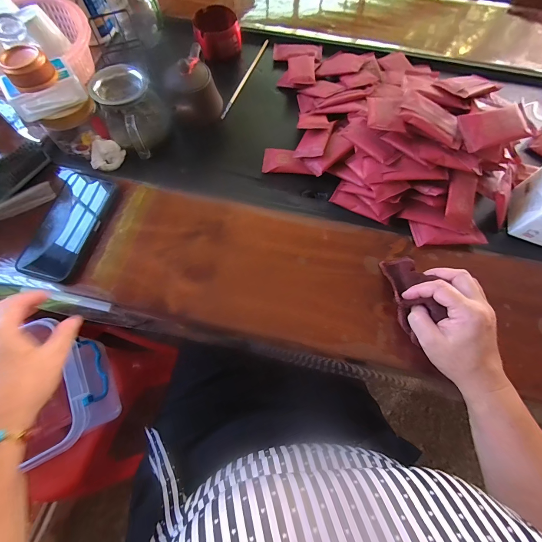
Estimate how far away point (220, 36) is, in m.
0.502
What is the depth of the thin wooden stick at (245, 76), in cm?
52.1
